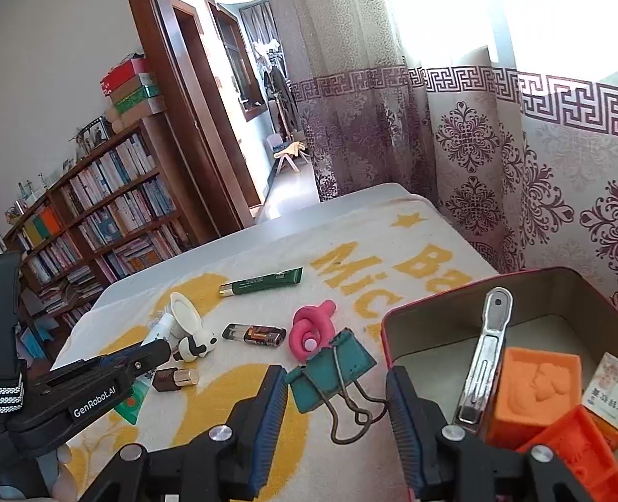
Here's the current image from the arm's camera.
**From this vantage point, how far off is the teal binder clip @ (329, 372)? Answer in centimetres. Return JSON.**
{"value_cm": 11.3}

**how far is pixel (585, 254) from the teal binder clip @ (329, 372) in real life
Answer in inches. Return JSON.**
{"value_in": 12.8}

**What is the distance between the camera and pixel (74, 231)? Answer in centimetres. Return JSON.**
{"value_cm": 151.2}

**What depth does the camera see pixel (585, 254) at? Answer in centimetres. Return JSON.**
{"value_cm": 24.0}

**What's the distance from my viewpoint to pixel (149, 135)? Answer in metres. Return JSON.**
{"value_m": 1.246}

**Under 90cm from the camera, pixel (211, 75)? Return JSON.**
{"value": false}

